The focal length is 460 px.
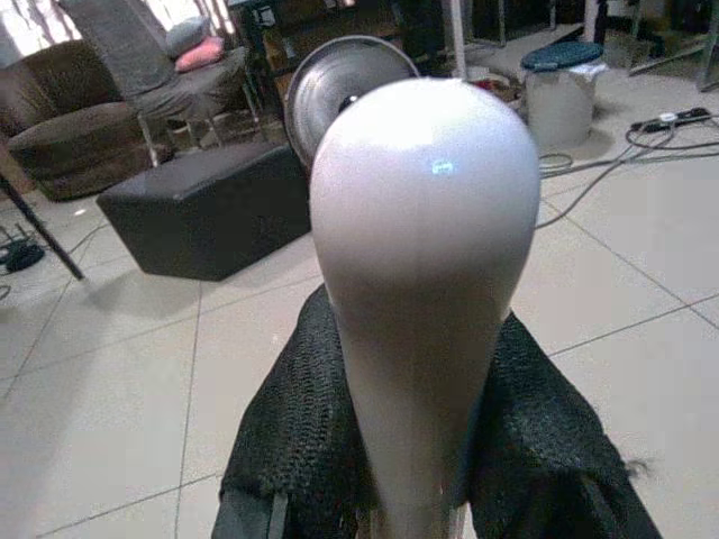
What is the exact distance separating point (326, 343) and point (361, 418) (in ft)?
0.038

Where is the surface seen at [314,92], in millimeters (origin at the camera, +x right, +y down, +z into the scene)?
(-135, -505, 1289)

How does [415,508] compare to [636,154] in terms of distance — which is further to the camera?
[636,154]

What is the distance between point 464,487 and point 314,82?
4.428 ft

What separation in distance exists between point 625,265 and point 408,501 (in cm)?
105.6

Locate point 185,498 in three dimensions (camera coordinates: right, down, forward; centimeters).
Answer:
(-30.7, 39.7, 79.7)

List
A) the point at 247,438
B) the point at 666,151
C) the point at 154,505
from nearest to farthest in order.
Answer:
the point at 247,438 < the point at 154,505 < the point at 666,151

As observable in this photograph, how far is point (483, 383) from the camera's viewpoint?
5.8 centimetres

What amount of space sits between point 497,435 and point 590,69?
1473 millimetres

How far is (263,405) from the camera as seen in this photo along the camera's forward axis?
6.0cm

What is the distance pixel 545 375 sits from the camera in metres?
0.063

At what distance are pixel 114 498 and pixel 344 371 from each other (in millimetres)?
976

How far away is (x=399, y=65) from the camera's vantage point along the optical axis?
126.8 cm

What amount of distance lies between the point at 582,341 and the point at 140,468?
0.864 meters

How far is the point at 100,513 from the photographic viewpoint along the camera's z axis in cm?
81.3

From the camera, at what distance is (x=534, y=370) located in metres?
0.063

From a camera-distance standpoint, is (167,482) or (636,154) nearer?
(167,482)

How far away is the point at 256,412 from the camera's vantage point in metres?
0.061

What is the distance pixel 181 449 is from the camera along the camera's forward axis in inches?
34.48

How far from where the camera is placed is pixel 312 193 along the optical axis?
0.060 metres

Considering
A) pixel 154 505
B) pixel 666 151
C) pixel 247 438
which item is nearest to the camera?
pixel 247 438

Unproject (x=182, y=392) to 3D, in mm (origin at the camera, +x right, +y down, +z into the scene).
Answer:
(-389, 264, 991)
